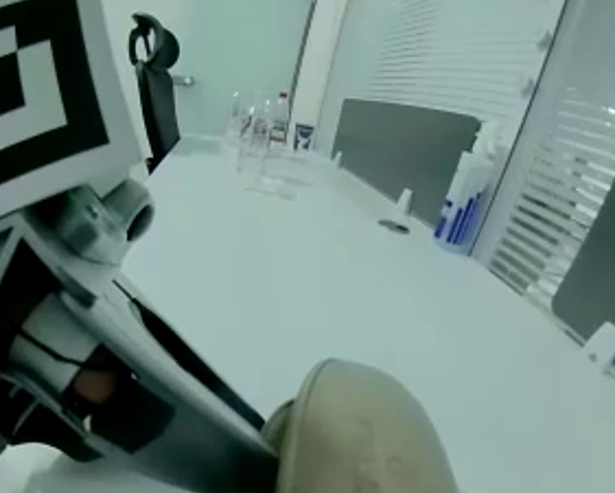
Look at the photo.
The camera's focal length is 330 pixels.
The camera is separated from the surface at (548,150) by 46.8 cm.
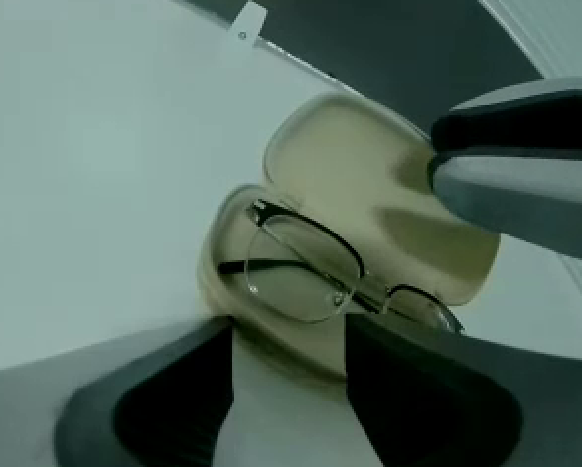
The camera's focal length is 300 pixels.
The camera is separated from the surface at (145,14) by 26.9 cm.
